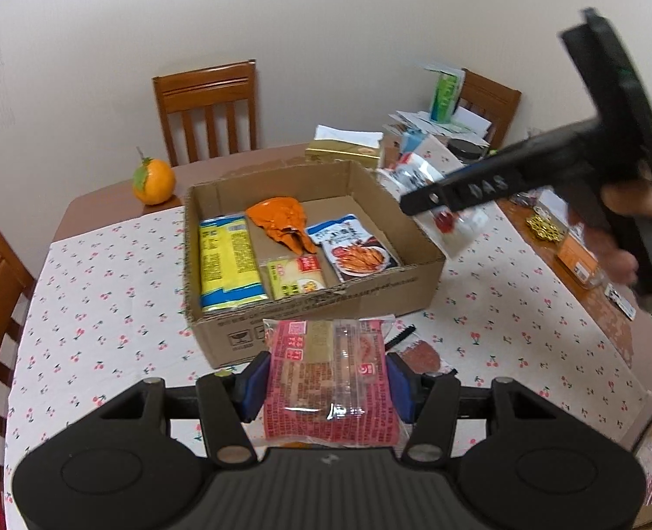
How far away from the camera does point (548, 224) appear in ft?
1.672

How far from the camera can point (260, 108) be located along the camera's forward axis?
1.199 m

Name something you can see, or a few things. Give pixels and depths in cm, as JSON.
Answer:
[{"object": "open brown cardboard box", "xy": [420, 268], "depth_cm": 30.3}, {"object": "red printed snack packet", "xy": [329, 382], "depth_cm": 13.3}, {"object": "cherry-print tablecloth", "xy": [94, 303], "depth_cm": 34.5}, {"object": "orange bag", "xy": [281, 220], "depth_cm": 42.0}]

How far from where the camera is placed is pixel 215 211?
0.451 metres

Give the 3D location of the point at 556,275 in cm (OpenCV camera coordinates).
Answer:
(36.7, 1.1, 42.2)

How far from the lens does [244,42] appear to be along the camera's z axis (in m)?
0.989

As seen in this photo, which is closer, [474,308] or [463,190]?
[463,190]

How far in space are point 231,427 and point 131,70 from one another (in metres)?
1.318

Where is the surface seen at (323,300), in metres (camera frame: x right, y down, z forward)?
(-0.002, 0.030, 0.279)

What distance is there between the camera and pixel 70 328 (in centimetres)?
31.3

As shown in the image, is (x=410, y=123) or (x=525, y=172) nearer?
(x=525, y=172)

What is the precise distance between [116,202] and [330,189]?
40.7 centimetres

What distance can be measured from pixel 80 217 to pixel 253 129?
0.820m

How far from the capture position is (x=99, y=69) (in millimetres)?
815

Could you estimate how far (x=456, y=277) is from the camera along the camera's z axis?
404mm

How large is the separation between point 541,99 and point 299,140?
1.062m

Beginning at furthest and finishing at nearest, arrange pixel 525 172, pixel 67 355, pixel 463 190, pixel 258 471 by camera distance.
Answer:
1. pixel 67 355
2. pixel 463 190
3. pixel 525 172
4. pixel 258 471

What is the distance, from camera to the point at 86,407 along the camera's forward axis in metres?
0.245
